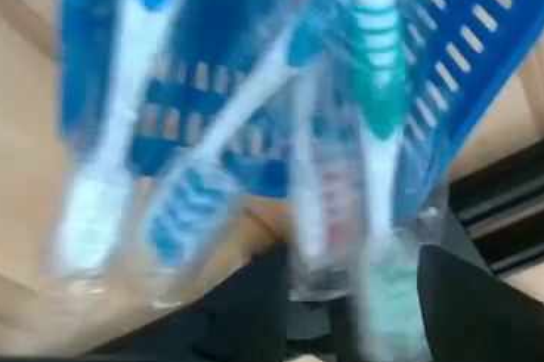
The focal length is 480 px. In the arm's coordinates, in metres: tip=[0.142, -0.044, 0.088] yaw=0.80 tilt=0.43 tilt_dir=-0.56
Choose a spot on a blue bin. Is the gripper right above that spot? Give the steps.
Blue bin: at (516, 0)
Where the gripper would land: (344, 152)
Offset right in the image ≈ 0.049 m
Offset up in the image ≈ 0.033 m
Image right, in the arm's axes = (cos(yaw), sin(yaw)) = (cos(0.80), sin(0.80)) = (0.697, 0.717)
Image up, in the arm's axes = (-sin(yaw), cos(yaw)) = (-0.717, 0.697)
Move = offset right · image right + offset up · image up = 0.049 · (0.697, 0.717) + 0.033 · (-0.717, 0.697) = (0.010, 0.058) m
Target = tip + move = (0.142, -0.044) + (0.010, 0.058) = (0.152, 0.014) m
Distance to move = √(0.010² + 0.058²) = 0.059 m
Lined up (within 0.02 m)? 0.059 ≥ 0.02, so no
